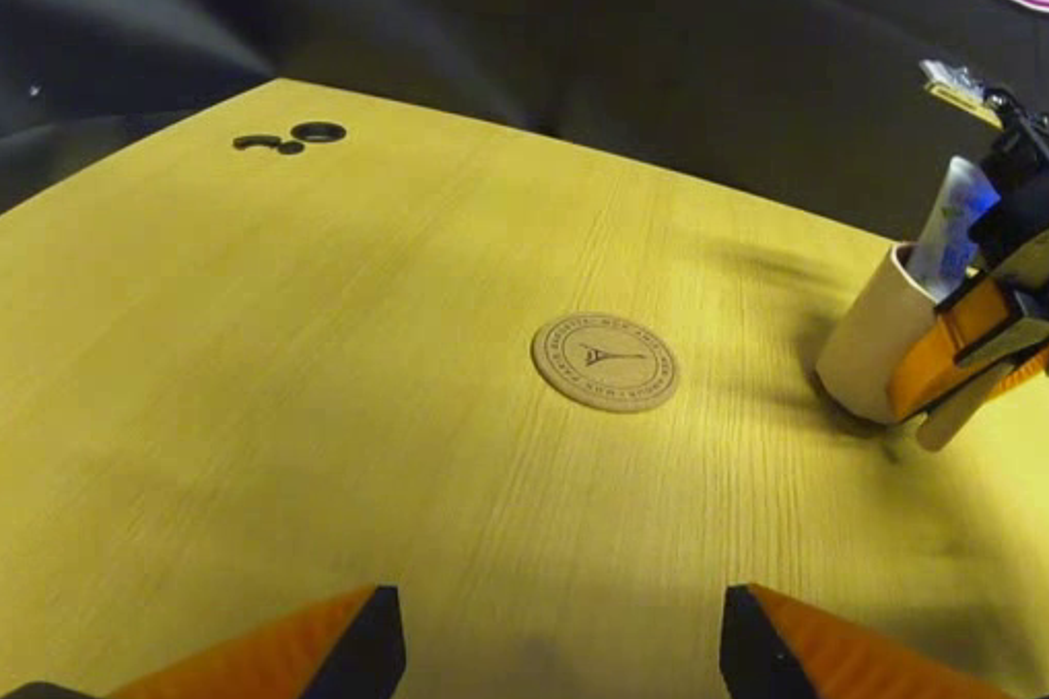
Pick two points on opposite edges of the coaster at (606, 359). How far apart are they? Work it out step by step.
Actual size ≈ 9.0 cm
Edges: (530, 347), (679, 377)
Size in pixels = √((679 - 530)² + (377 - 347)²) = 152 px
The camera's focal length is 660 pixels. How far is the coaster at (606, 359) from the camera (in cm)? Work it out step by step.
Distance = focal length × actual size / size in pixels = 660 × 9.0 / 152 = 39.1 cm
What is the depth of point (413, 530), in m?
0.255
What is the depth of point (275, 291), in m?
0.364
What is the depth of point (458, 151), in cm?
59.5
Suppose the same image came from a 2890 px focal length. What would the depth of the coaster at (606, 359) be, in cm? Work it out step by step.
Distance = focal length × actual size / size in pixels = 2890 × 9.0 / 152 = 171.1 cm
